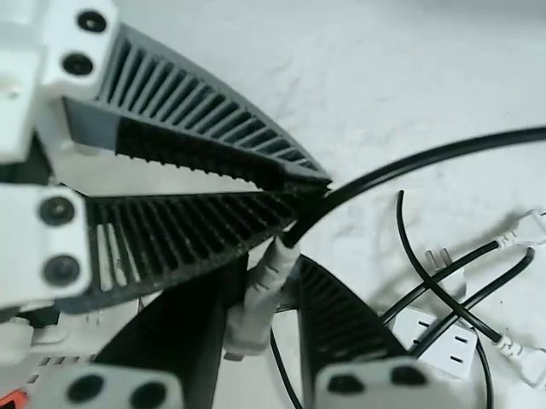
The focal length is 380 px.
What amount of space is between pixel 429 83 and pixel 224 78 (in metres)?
0.173

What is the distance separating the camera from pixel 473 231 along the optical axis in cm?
27.2

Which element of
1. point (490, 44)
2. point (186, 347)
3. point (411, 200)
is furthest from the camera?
point (490, 44)

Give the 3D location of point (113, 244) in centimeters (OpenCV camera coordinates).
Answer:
(-3.4, 0.8, 7.9)

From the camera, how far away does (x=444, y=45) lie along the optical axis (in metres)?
0.344

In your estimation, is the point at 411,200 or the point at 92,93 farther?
the point at 411,200

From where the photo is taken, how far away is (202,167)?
0.315 feet

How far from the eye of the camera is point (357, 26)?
13.92 inches

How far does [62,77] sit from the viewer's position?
0.240 feet

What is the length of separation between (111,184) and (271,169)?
224mm

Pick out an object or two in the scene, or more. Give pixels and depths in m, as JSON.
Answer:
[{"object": "grey-white plug", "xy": [257, 302], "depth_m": 0.118}]

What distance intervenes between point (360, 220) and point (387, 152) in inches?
2.44

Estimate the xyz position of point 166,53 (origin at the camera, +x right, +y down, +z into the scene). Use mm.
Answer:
(-27, -36, 91)

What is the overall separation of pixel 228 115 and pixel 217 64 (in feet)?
0.859

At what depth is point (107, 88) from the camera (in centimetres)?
8.0

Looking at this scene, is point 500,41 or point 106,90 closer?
point 106,90

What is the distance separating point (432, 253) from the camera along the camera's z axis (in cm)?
26.4

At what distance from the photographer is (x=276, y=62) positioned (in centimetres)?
33.6
